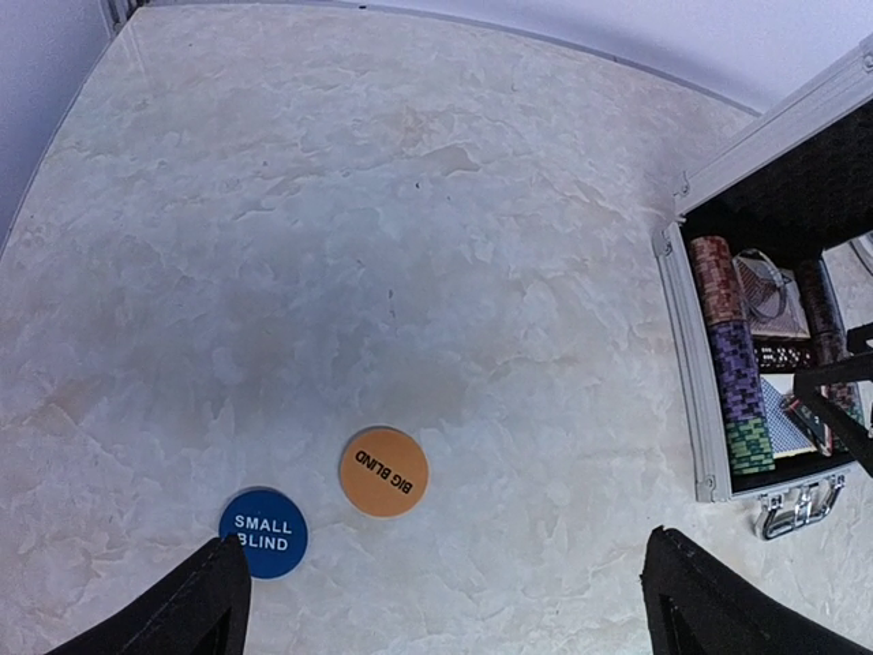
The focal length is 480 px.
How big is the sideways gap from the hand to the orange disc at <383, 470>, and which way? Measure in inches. 1.2 in left
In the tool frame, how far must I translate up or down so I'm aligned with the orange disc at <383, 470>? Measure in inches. 3.7 in down
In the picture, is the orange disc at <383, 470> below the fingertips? No
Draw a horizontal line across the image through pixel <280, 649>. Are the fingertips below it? No
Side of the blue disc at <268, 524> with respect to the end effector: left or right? Left
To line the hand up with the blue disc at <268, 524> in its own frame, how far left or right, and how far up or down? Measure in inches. 3.6 in left and 4.3 in down
